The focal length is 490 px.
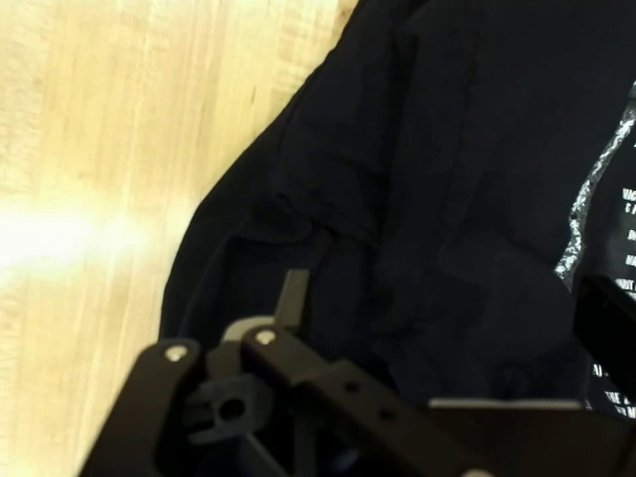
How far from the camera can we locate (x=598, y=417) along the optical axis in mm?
89

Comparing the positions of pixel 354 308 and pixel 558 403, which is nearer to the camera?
pixel 558 403

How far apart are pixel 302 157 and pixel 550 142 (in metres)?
0.127

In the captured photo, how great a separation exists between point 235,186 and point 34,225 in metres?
0.100

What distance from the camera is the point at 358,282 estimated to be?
250 millimetres

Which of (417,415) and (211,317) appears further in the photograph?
(211,317)

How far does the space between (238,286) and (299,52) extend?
0.123m

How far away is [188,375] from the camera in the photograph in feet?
0.332

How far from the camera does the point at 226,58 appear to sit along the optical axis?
0.808 feet

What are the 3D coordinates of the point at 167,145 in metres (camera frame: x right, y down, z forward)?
(-0.075, -0.047, 0.251)

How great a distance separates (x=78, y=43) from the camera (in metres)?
0.237

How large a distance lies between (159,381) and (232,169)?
16.3 cm

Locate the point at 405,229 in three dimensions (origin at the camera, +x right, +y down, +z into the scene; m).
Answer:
(0.044, -0.004, 0.239)

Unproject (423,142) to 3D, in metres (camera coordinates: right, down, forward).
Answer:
(0.051, -0.046, 0.229)

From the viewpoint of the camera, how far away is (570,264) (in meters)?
0.275

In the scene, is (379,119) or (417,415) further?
(379,119)

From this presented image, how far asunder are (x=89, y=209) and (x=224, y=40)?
0.108 m

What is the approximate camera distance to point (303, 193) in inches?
9.31

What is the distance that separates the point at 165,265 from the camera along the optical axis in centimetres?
26.2

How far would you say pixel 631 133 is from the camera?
257 mm

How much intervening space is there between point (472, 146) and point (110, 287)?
196mm
